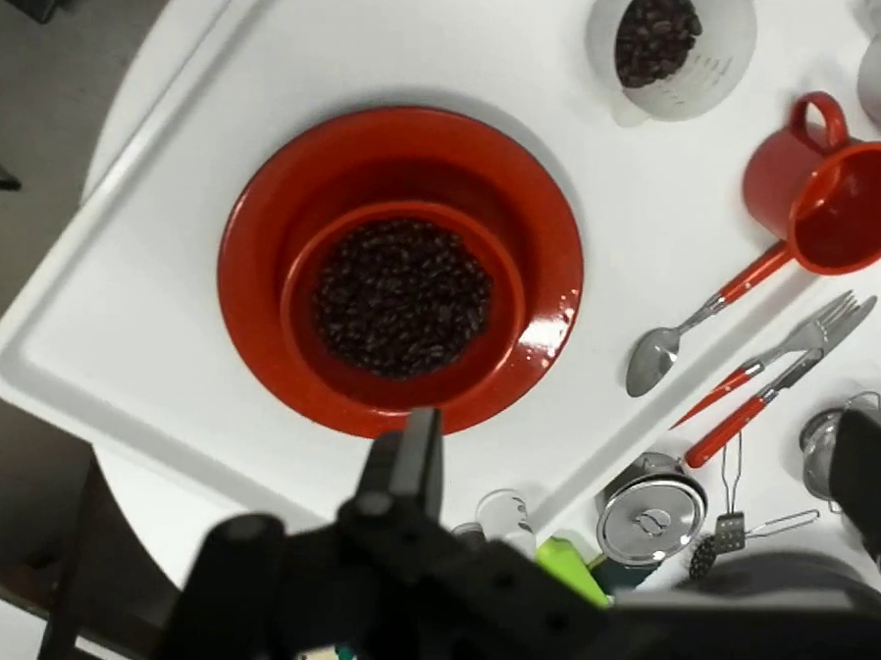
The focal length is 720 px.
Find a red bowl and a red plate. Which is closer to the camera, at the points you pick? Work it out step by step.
Red bowl: at (391, 395), depth ~ 55.2 cm
Red plate: at (391, 155), depth ~ 47.5 cm
Compare the depths: 47.5 < 55.2
Closer to the camera: red plate
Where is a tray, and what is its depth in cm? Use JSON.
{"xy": [108, 354], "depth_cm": 53.7}
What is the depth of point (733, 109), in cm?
51.7
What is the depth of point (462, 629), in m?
0.090
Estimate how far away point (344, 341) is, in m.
0.536
